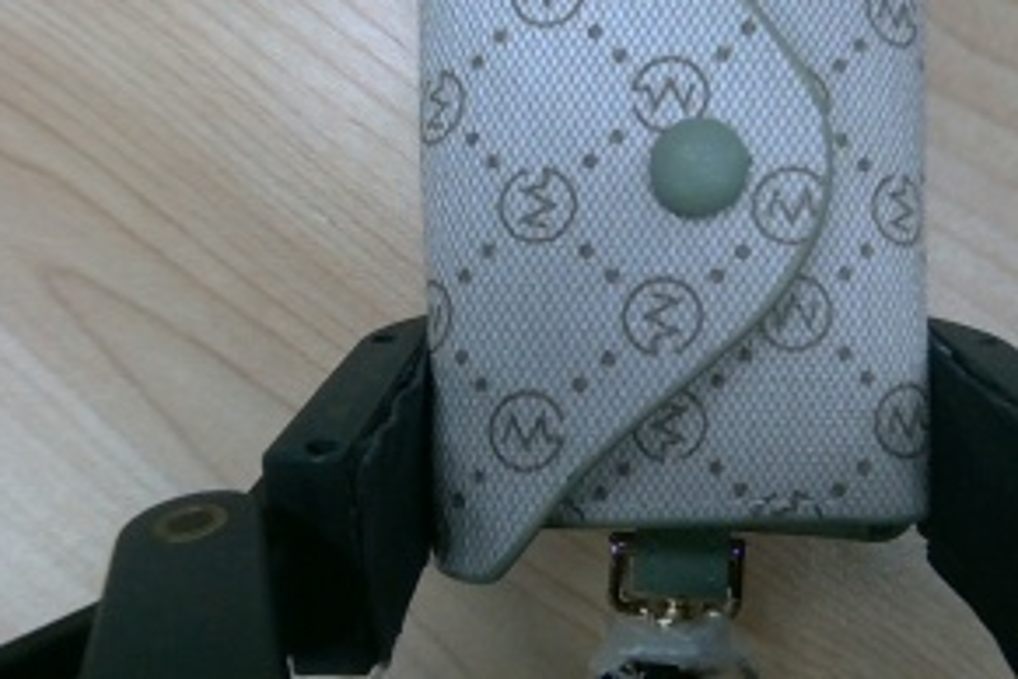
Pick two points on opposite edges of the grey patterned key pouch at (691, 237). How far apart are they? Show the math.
True size ≈ 5.0 cm
Endpoints: (429, 240), (919, 235)
Apparent size = √((919 - 429)² + (240 - 235)²) = 490 px
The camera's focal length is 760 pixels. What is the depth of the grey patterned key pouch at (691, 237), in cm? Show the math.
Depth = focal length · true size / apparent size = 760 · 5.0 / 490 = 7.8 cm
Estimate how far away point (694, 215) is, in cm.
7.2
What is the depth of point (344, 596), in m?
0.07
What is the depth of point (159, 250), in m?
0.12
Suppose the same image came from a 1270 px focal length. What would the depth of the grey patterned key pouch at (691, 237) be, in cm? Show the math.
Depth = focal length · true size / apparent size = 1270 · 5.0 / 490 = 13.0 cm
